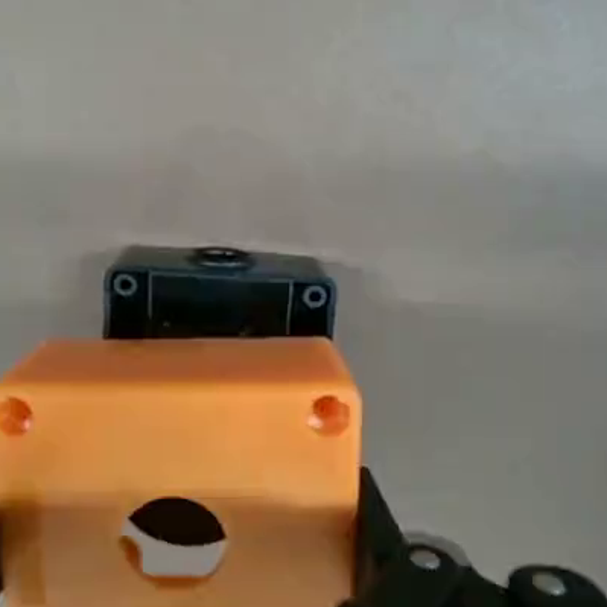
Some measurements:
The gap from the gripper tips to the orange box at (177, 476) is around 3.9 cm.
